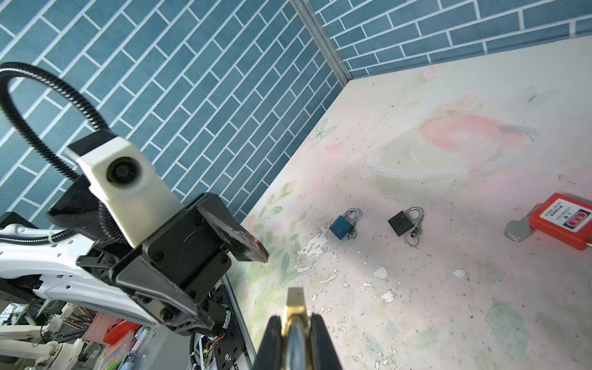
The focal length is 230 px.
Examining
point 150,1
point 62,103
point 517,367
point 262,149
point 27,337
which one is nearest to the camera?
point 517,367

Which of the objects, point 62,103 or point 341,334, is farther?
point 62,103

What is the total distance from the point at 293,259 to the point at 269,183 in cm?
38.9

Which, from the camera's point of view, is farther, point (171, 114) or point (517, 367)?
point (171, 114)

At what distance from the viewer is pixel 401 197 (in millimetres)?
409

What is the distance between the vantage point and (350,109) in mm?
699

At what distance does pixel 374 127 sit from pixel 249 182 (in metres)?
0.437

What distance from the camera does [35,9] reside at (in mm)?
488

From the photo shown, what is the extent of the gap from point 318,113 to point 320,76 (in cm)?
11.8

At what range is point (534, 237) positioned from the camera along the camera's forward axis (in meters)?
0.264

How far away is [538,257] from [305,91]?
0.725 m

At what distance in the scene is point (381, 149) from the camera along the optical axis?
0.512 m

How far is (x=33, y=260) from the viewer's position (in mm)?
284

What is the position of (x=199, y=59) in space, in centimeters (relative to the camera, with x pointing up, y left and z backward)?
(32.3, 26.7, -64.7)

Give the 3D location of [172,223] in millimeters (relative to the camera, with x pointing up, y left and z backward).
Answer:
(-31, 106, -194)

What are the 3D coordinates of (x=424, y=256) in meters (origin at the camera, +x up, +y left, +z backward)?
(-0.096, -0.184, -0.327)

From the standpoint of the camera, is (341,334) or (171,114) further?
(171,114)

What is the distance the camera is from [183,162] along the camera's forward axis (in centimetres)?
68.4

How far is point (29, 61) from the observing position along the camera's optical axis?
498 millimetres

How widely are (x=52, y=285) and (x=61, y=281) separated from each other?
13 mm

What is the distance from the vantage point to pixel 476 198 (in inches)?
12.90

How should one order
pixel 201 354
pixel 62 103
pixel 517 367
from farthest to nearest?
1. pixel 62 103
2. pixel 201 354
3. pixel 517 367

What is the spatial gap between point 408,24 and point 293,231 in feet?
1.784
